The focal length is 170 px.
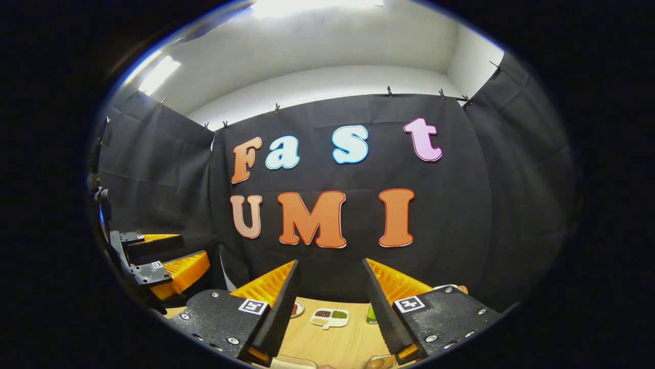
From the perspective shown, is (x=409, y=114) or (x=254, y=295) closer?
(x=254, y=295)

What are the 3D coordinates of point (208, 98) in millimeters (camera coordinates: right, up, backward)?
(-1737, 1465, -1525)

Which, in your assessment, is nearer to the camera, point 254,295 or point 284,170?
point 254,295

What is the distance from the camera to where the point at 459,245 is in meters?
0.58

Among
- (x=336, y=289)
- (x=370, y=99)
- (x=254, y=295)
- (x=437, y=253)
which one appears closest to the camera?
(x=254, y=295)

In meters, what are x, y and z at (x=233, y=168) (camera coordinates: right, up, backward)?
(-0.637, 0.149, -0.957)

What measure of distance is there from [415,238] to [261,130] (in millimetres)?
1135

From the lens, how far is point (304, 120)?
0.90 metres

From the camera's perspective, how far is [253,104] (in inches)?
55.87

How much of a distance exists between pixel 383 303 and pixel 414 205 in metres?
0.71

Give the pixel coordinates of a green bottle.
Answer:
(371, 314)

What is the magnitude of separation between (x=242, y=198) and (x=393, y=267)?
3.069 feet

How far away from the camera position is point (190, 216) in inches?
32.27

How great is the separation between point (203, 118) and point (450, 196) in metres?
2.61

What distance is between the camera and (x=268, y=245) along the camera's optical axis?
0.82 metres

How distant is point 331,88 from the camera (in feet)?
4.46

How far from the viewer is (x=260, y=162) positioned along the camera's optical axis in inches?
35.99

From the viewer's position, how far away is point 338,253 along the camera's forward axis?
2.388 feet
